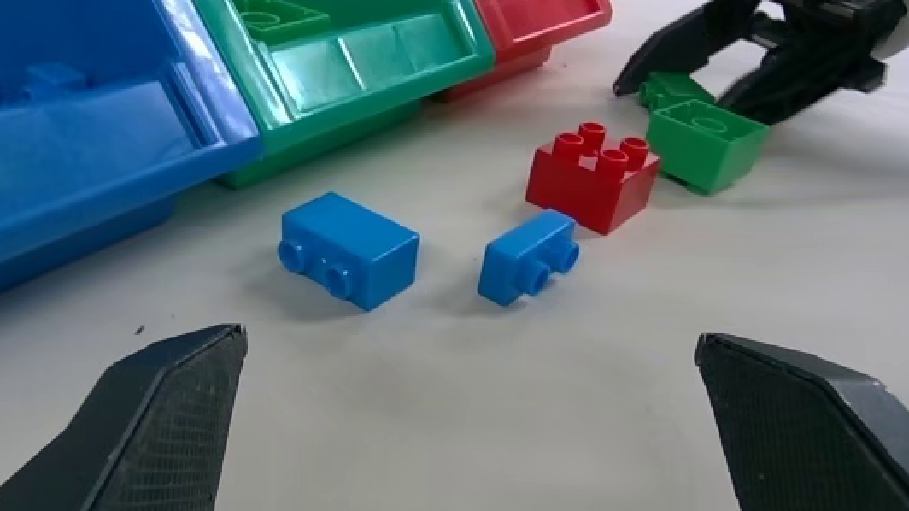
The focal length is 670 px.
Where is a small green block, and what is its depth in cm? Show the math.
Position in the image: (663, 89)
Endpoints: (640, 93), (701, 85)
Size in pixels = √((701 - 640)² + (93 - 85)²) = 62 px
Actual size ≈ 2.9 cm
Distance from the camera = focal length × actual size / size in pixels = 670 × 2.9 / 62 = 31.3 cm
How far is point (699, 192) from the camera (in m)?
0.26
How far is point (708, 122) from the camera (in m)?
0.26
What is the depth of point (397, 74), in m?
0.23
